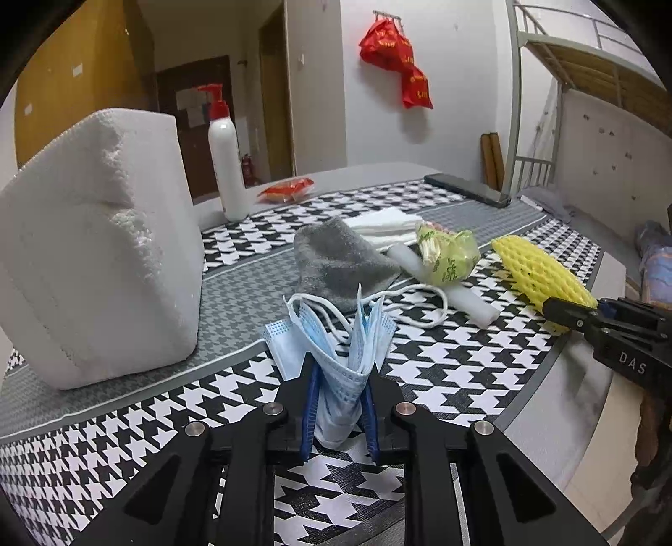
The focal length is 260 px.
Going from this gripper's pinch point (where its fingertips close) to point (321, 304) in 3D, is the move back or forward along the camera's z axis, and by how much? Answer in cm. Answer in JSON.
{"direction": "forward", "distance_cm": 4.0}

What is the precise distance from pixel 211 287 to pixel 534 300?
283mm

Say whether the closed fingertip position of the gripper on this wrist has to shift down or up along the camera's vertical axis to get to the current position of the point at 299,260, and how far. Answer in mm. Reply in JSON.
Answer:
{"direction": "up", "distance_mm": 56}

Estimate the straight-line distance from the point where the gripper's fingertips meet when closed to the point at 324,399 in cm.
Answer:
2.7

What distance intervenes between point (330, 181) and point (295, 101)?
164.4 cm

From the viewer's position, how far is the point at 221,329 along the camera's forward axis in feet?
0.576

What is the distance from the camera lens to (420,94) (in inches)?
44.60

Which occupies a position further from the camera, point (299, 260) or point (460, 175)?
point (460, 175)

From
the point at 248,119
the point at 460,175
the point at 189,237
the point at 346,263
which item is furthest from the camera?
the point at 248,119

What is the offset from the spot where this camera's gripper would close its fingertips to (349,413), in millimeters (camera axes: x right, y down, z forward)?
(5, 16, -31)

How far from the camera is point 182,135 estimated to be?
2.547 metres

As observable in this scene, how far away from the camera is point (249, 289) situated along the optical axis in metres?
0.211

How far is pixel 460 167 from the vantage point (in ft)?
5.707

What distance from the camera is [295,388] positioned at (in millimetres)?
86

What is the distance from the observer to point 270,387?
139 millimetres

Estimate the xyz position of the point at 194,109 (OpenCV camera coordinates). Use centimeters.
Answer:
(-193.0, -245.9, 242.0)

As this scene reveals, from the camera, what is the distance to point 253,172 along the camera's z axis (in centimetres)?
323.4

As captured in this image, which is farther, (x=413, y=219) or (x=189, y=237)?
(x=413, y=219)

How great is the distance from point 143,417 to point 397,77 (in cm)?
172.3

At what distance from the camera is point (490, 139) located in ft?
5.538

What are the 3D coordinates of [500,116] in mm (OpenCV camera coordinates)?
(1470, -1595, 1588)

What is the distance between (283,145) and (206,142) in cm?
138.2

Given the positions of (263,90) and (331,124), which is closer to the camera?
(331,124)

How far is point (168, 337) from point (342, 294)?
0.119 m

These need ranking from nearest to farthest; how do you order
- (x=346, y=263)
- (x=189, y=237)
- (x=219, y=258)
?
(x=346, y=263) < (x=189, y=237) < (x=219, y=258)

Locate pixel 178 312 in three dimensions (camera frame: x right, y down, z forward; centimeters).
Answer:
(-9.8, 1.2, 13.7)

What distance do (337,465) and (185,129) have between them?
12.830 feet
